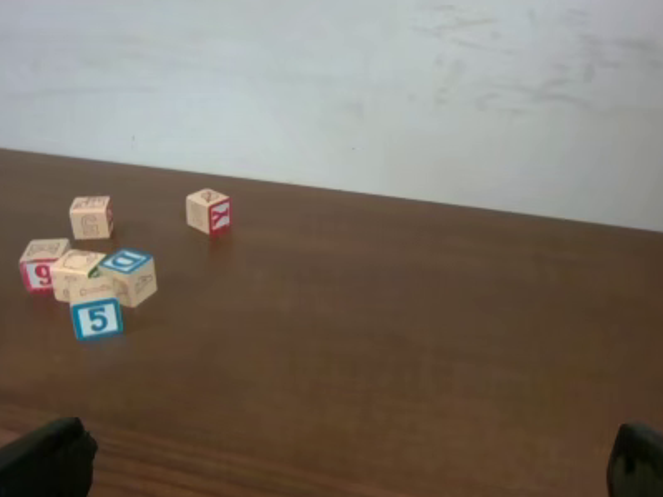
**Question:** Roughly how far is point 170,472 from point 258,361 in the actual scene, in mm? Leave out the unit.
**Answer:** 98

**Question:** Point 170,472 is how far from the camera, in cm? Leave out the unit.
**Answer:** 28.7

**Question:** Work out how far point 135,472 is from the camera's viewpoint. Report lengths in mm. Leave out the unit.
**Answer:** 286

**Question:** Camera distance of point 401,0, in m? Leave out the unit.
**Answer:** 0.531

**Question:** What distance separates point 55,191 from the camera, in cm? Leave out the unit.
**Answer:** 58.3

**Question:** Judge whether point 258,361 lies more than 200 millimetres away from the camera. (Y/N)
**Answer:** Y

